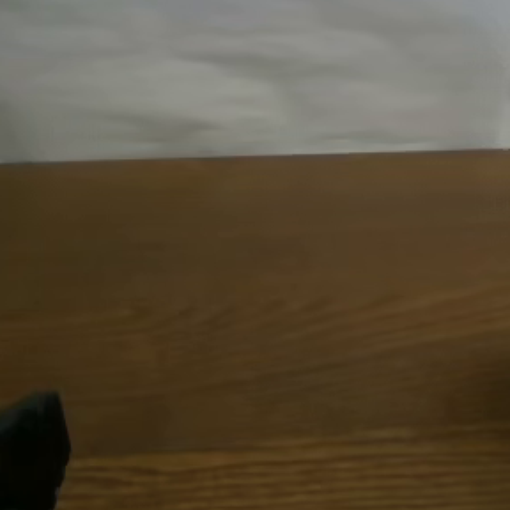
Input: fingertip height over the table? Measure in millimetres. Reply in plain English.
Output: The drop is 174 mm.
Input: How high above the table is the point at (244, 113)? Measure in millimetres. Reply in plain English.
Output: It's 47 mm up.
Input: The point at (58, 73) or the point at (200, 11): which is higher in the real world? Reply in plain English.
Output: It's the point at (200, 11).
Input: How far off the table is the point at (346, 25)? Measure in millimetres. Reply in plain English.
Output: It's 139 mm up.
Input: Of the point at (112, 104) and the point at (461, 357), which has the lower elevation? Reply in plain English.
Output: The point at (461, 357) is lower.
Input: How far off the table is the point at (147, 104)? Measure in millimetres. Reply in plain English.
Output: It's 59 mm up.
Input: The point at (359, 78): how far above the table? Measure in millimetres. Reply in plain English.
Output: It's 84 mm up.
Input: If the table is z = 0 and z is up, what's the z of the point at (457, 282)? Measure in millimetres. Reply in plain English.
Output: It's 0 mm up.
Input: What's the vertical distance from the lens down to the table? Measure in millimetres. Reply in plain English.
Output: The camera is at 252 mm.
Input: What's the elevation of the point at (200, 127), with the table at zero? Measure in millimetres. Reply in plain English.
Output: Its height is 33 mm.
